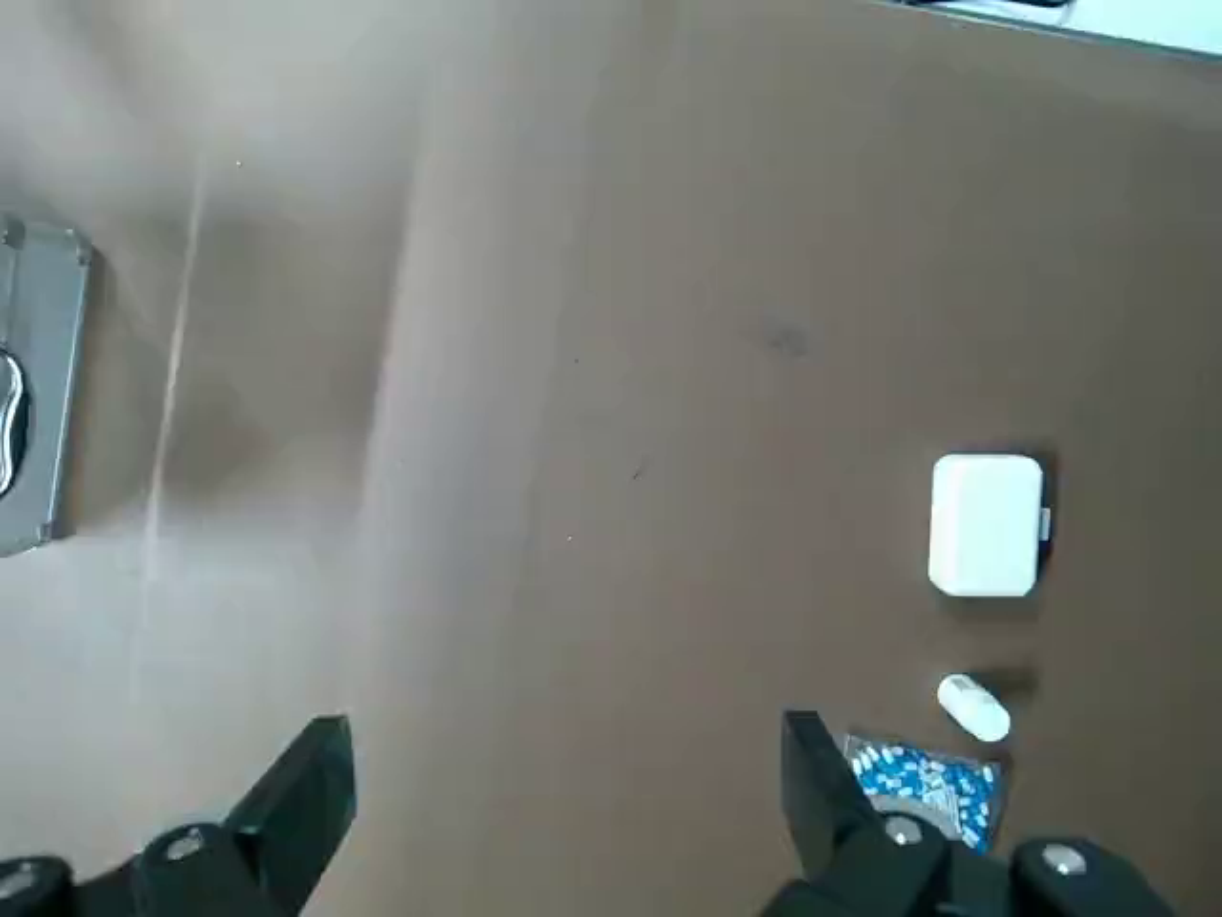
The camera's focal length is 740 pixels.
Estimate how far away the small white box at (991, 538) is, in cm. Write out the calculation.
Real size: about 11.2 cm
Edge pixels: (991, 451), (991, 598)
Size in pixels = 598 - 451 = 147 px
Depth = focal length * real size / size in pixels = 740 * 11.2 / 147 = 56.4 cm
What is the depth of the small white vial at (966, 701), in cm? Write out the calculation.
Real size: about 6.2 cm
Edge pixels: (943, 678), (1003, 738)
Size in pixels = sqrt((1003 - 943)^2 + (738 - 678)^2) = 85 px
Depth = focal length * real size / size in pixels = 740 * 6.2 / 85 = 54.0 cm
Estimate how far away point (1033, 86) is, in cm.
55.8
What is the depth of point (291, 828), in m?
0.113
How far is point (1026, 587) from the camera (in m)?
0.557
